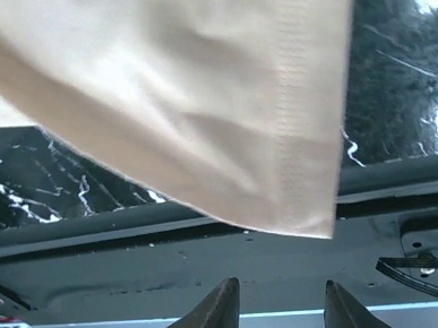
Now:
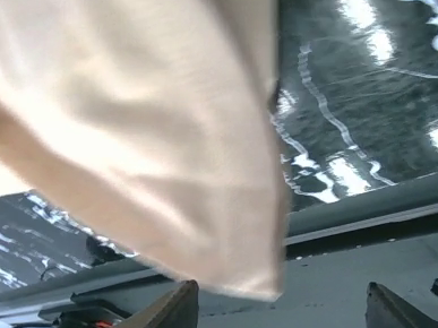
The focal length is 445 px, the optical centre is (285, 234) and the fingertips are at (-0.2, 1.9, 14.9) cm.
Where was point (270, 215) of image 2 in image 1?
[331, 166]
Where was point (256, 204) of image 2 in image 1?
[315, 155]
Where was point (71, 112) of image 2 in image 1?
[151, 37]
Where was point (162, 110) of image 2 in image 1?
[246, 51]
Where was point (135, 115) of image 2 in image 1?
[214, 52]
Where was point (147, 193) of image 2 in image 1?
[192, 135]
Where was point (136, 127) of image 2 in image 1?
[208, 65]
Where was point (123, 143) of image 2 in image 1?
[188, 78]
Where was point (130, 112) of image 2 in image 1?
[212, 47]
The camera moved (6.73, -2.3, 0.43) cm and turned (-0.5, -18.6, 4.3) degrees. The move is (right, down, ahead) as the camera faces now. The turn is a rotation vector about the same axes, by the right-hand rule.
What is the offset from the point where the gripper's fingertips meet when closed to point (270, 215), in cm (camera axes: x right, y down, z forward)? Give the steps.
In image 1: (331, 166)
Lens distortion: small
Without the rotation = (331, 166) rotated by (0.5, 18.6, -4.3) degrees = (482, 146)
Parallax in x = 482 - 270 = 212 px
Pixels from centre = 482 - 285 = 197 px
Depth = (focal length × move right - pixels from centre × move ahead) / parallax = (445 × 6.73 - 197 × 0.43) / 212 = (2994.85 - 84.71) / 212 = 2910.14 / 212 = 13.7 cm
Right of the camera = (x - centre x) × depth / focal length = (270 - 285) × 13.7 / 445 = -0.5 cm
Down from the camera = (y - centre y) × depth / focal length = (215 - 234) × 13.7 / 445 = -0.6 cm
Offset = (right, down, depth) - fingertips = (-0.5, -0.6, 13.7) - (-0.2, 1.9, 14.9) = (-0.3, -2.5, -1.2) cm
Between the fingers? no
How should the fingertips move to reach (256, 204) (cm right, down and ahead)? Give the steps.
In image 1: (315, 155)
Lens distortion: small
Without the rotation = (315, 155) rotated by (0.5, 18.6, -4.3) degrees = (462, 137)
Parallax in x = 462 - 256 = 206 px
Pixels from centre = 462 - 285 = 177 px
Depth = (focal length × move right - pixels from centre × move ahead) / parallax = (445 × 6.73 - 177 × 0.43) / 206 = (2994.85 - 76.11) / 206 = 2918.74 / 206 = 14.2 cm
Right of the camera = (x - centre x) × depth / focal length = (256 - 285) × 14.2 / 445 = -0.9 cm
Down from the camera = (y - centre y) × depth / focal length = (204 - 234) × 14.2 / 445 = -1.0 cm
Offset = (right, down, depth) - fingertips = (-0.9, -1.0, 14.2) - (-0.2, 1.9, 14.9) = (-0.7, -2.9, -0.7) cm
Between the fingers? no
